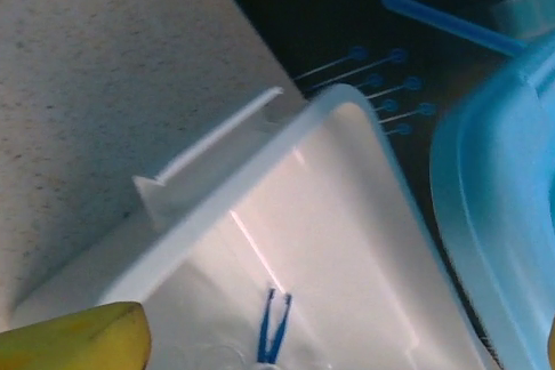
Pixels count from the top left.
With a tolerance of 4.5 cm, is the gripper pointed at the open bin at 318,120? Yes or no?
Yes

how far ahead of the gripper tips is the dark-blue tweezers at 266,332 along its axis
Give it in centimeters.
Roughly 23.4 cm

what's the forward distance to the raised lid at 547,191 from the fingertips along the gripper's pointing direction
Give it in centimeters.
Roughly 7.2 cm

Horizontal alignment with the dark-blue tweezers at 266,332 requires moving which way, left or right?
Left

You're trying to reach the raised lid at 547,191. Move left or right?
Right

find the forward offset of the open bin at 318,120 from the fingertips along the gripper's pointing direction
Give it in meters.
Roughly 0.180 m

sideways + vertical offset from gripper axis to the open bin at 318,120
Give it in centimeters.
1.8 cm left, then 2.3 cm down

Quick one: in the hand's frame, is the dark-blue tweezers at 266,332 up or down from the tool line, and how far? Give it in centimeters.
25.9 cm down

